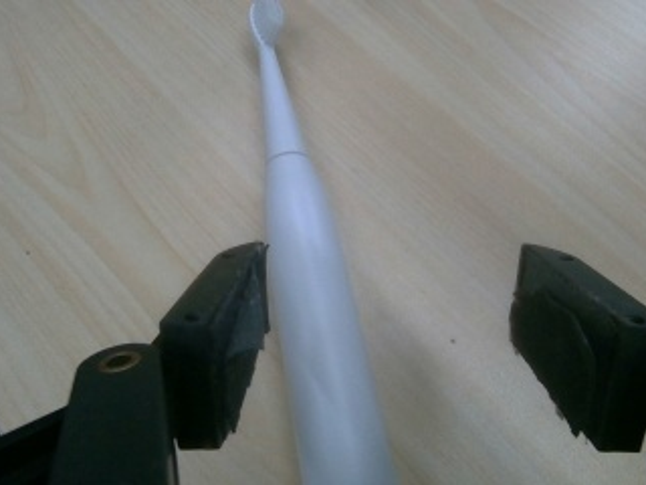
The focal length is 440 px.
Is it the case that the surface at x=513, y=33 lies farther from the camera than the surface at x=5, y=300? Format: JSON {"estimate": true}
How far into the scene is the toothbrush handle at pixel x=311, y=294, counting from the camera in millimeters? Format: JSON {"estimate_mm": 138}
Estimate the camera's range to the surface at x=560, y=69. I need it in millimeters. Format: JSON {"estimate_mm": 192}
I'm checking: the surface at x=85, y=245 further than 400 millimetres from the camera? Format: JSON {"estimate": false}
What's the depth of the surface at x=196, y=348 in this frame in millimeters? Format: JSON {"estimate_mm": 66}
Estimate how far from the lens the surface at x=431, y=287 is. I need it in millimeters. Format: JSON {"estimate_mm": 155}
